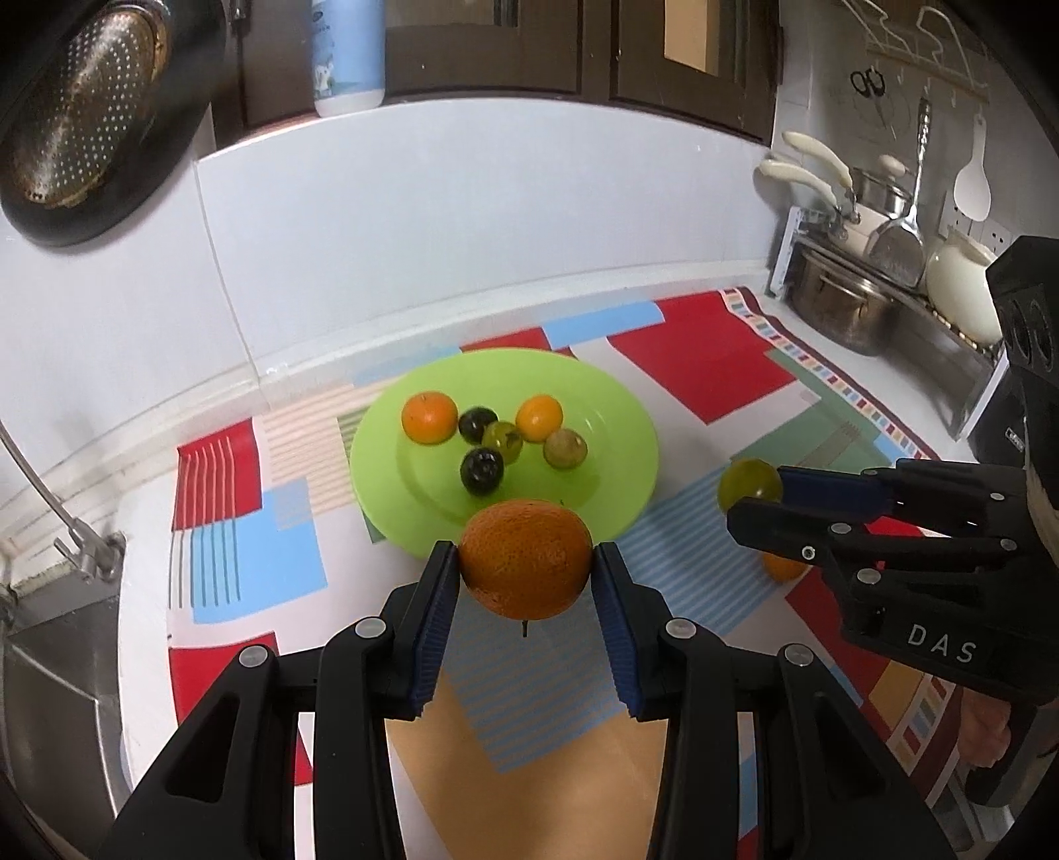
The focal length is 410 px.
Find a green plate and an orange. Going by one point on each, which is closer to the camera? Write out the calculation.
Green plate: pixel (410, 491), depth ≈ 25.8 cm
Orange: pixel (523, 554), depth ≈ 10.3 cm
Comparison: 10.3 < 25.8
Closer to the camera: orange
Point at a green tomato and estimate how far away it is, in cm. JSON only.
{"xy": [748, 479], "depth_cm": 14.2}
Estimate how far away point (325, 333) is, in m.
0.314
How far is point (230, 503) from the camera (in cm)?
25.4
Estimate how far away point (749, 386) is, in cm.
36.4
